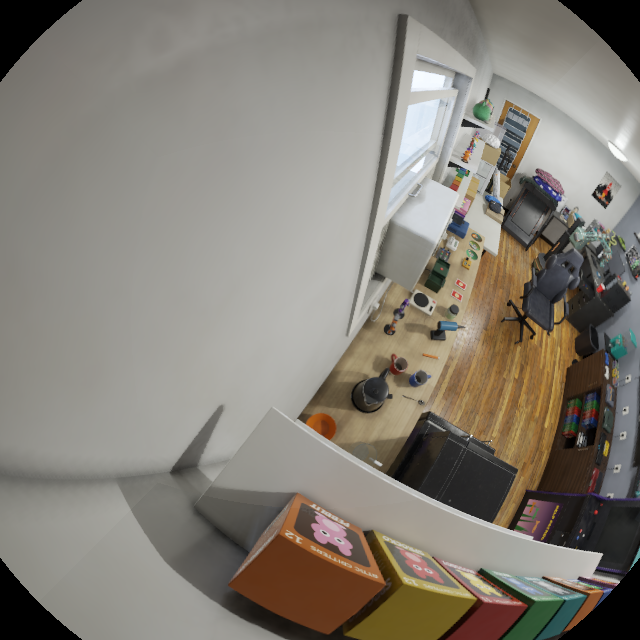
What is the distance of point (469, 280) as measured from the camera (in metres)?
1.544

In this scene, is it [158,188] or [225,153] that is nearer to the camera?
[158,188]

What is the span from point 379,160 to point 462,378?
7.589ft

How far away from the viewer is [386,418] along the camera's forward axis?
1.150 metres

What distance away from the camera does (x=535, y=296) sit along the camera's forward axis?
190.4 cm

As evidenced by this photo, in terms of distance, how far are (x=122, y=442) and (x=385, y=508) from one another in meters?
0.319

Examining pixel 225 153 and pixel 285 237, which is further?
pixel 285 237

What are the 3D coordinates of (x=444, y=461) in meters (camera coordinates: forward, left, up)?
(0.777, -0.512, -0.582)

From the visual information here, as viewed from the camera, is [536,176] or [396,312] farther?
[536,176]

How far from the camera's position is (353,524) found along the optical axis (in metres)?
0.228

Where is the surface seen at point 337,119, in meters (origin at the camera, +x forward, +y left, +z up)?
(0.193, -0.019, 0.213)

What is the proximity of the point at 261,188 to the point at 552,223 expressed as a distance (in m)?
5.343

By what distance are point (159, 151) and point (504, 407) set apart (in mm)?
2873

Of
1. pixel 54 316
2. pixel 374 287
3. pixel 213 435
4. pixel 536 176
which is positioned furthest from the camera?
pixel 536 176

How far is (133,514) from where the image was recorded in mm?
136

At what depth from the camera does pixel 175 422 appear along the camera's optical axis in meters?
0.239

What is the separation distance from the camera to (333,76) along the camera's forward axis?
14.3 centimetres

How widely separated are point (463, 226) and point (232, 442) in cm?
219.0

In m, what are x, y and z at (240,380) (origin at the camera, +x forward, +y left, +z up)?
(0.347, 0.122, -0.093)

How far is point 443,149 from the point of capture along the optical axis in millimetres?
972

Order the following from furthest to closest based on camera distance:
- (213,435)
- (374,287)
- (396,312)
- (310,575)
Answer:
(396,312), (374,287), (213,435), (310,575)

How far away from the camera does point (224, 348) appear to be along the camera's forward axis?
0.867ft

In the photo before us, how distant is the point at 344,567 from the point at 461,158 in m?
1.753
